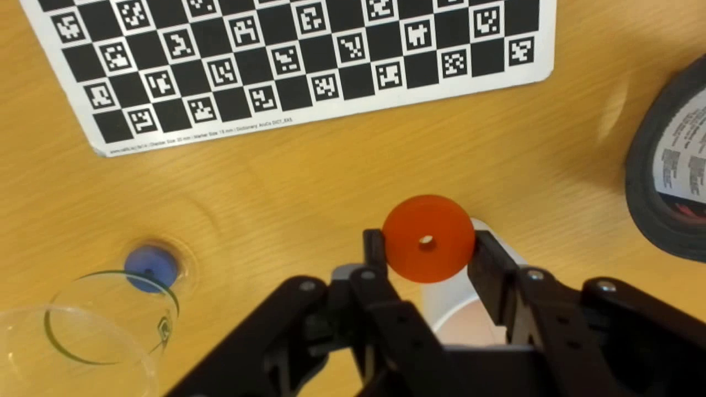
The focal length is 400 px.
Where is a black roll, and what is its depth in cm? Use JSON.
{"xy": [640, 181], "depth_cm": 25.4}
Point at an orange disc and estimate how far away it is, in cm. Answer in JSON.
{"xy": [428, 218], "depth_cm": 15.5}
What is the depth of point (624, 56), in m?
0.250
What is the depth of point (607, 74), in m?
0.254
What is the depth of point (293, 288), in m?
0.116
